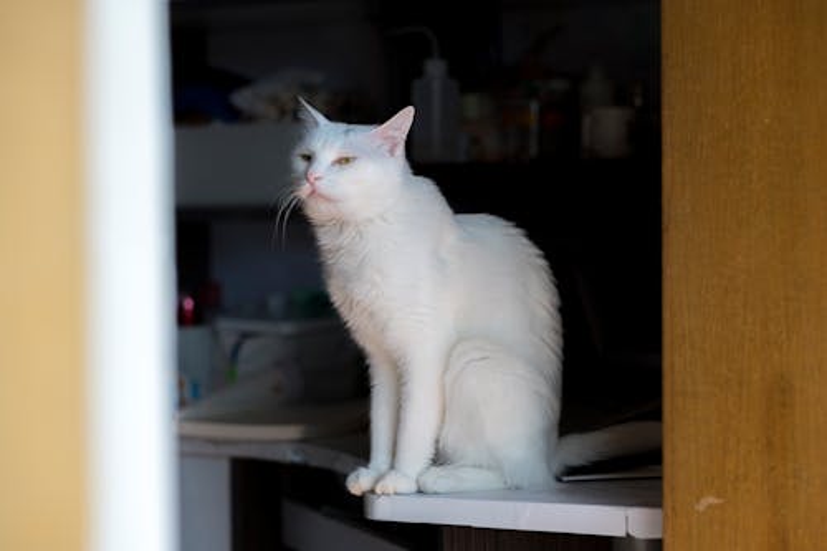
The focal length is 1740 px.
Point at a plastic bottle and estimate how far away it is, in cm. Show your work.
Position in the image: (435, 114)
Endpoints: (435, 55), (435, 161)
Span in pixels = 161 - 55 = 106 px
Physical span ≈ 14.7 cm
Distance from the camera = focal length · physical span / span in pixels = 1740 · 14.7 / 106 = 241.3 cm
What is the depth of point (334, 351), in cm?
255.2
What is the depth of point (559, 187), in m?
2.244
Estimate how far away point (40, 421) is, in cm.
133.7
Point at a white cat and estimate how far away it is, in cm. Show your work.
Position in the image: (442, 321)
Endpoints: (303, 103), (535, 487)
Span in pixels = √((535 - 303)² + (487 - 103)²) = 449 px
Physical span ≈ 45.2 cm
Distance from the camera = focal length · physical span / span in pixels = 1740 · 45.2 / 449 = 175.2 cm
